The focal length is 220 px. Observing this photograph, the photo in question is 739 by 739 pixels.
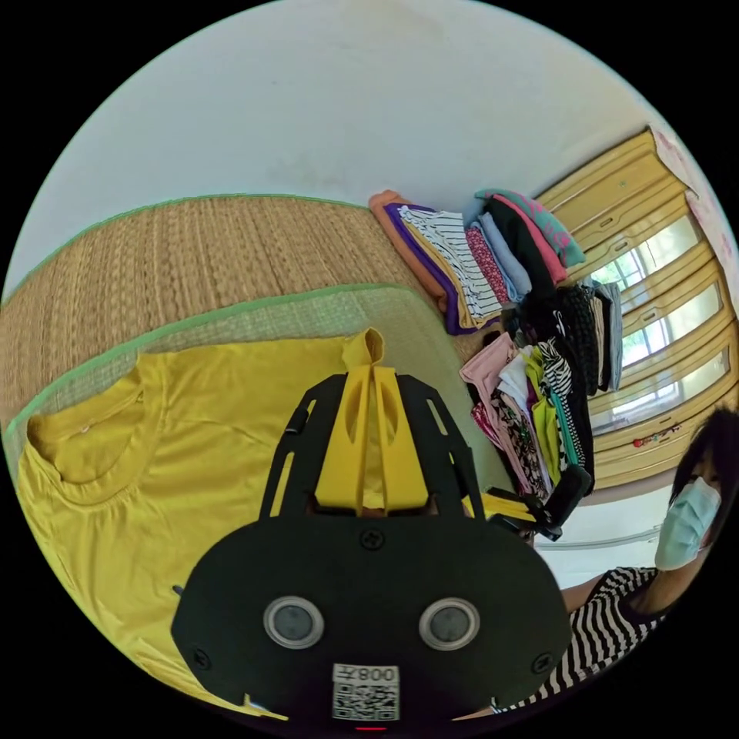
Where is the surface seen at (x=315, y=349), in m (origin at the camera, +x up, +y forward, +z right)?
(0.052, 0.399, -0.105)

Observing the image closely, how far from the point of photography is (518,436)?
0.59 metres

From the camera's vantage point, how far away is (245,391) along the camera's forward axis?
1.002ft

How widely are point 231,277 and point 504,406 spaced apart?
0.77 metres

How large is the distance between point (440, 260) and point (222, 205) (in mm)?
642

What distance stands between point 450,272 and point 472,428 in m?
0.48

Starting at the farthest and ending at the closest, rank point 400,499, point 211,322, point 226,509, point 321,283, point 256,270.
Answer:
point 321,283 > point 256,270 > point 211,322 > point 226,509 > point 400,499

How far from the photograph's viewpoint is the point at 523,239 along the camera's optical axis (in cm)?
78.0

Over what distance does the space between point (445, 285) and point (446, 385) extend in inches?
12.20

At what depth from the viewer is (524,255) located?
818 millimetres

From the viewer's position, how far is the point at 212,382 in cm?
27.8

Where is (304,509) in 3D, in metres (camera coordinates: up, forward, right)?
(-0.041, 0.058, -0.021)

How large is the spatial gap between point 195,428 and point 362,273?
51.6 centimetres

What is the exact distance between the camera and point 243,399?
301 millimetres

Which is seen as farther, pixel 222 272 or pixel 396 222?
pixel 396 222

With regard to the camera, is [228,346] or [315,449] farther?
[228,346]

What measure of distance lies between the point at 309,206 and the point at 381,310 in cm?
39.6

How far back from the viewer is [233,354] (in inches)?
12.21

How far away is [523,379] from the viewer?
598 millimetres

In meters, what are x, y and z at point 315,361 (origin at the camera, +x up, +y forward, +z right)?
(0.028, 0.390, -0.104)

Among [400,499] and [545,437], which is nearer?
[400,499]

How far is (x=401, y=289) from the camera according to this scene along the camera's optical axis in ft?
2.01

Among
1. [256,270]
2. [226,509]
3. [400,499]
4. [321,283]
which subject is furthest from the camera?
[321,283]
